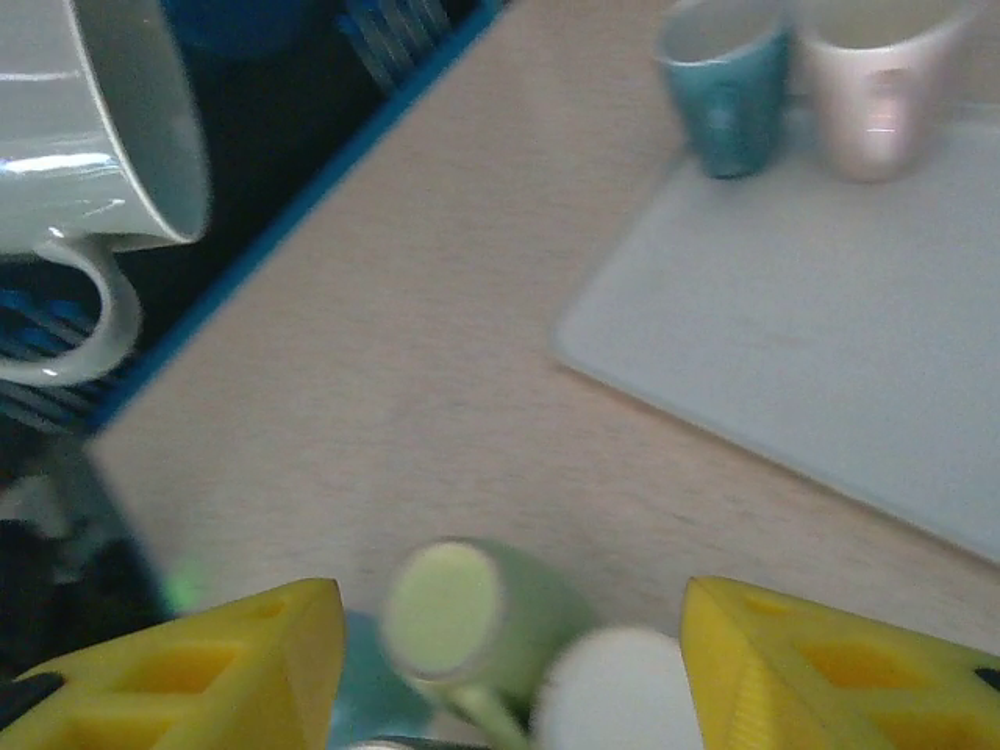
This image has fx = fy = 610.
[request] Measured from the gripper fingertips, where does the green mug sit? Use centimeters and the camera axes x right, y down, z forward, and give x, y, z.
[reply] (-1.0, 5.7, 14.4)
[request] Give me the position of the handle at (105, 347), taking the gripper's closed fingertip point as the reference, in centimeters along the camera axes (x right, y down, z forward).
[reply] (-9.9, -4.3, 5.7)
